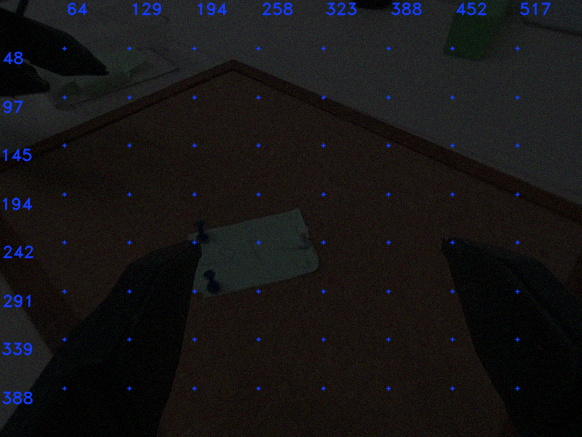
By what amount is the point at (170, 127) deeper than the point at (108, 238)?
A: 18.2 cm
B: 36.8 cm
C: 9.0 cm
C
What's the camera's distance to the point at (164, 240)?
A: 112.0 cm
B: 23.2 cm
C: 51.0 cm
B
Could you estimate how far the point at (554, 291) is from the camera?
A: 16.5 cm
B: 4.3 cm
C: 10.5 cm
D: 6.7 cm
D
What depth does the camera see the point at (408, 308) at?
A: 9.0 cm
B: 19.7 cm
B
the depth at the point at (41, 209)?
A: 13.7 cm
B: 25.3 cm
B
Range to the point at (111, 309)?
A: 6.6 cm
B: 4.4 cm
A
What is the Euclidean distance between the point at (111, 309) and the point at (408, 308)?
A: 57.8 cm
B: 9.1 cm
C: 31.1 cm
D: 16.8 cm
D
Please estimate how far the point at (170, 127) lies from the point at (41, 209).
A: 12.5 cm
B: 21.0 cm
A
